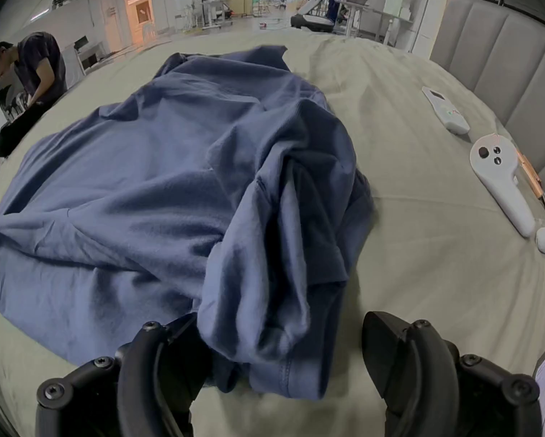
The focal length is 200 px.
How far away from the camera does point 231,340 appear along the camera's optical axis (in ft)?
0.244

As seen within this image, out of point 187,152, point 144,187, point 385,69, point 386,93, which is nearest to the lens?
point 144,187

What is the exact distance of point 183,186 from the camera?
0.117 m

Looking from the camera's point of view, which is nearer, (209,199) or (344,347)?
(344,347)

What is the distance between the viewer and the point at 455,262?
0.344 ft

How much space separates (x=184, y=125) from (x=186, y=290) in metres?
0.139

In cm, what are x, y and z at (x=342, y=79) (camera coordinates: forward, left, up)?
(23.9, -9.5, 20.0)

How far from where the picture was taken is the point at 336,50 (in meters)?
0.341

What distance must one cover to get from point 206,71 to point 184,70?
0.086 feet

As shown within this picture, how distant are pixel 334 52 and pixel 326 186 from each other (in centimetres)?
40.6

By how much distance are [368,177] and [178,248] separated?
0.455 ft

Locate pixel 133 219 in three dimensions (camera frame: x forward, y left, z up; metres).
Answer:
(0.118, 0.093, 0.000)

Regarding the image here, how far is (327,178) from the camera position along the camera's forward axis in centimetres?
11.6

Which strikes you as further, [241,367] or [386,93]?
[386,93]

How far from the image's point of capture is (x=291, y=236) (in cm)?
8.8

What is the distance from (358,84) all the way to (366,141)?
145 millimetres

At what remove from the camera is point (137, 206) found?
121 millimetres

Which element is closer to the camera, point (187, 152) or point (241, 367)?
point (241, 367)

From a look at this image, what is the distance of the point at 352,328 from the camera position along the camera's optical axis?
0.092 metres

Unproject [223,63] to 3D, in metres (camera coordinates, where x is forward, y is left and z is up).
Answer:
(0.175, 0.056, 0.164)

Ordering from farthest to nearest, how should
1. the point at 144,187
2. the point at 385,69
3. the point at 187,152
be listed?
the point at 385,69 > the point at 187,152 > the point at 144,187

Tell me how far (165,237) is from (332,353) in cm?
11.1

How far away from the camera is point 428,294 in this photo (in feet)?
0.317
